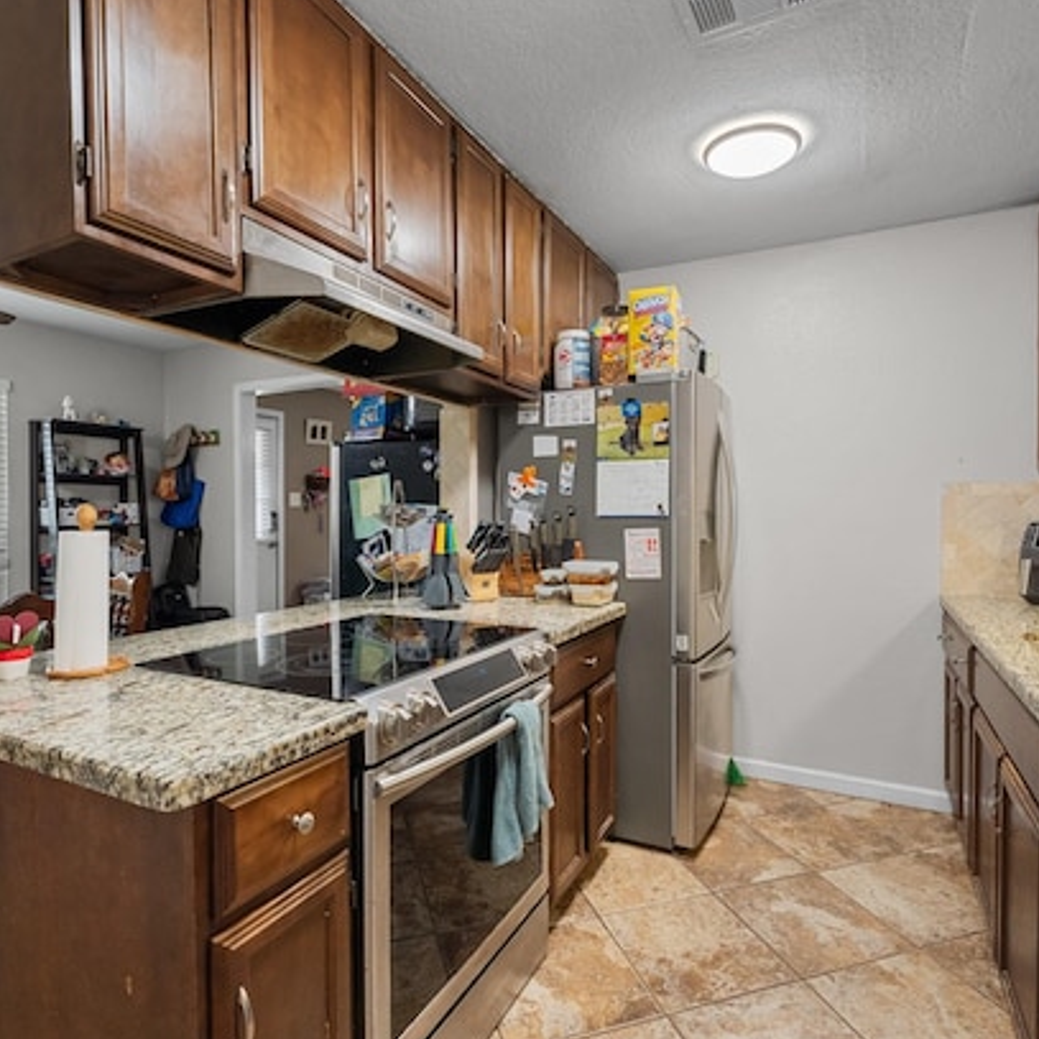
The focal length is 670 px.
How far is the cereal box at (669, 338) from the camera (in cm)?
235.9
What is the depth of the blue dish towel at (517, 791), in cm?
150.7
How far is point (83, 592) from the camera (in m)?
1.25
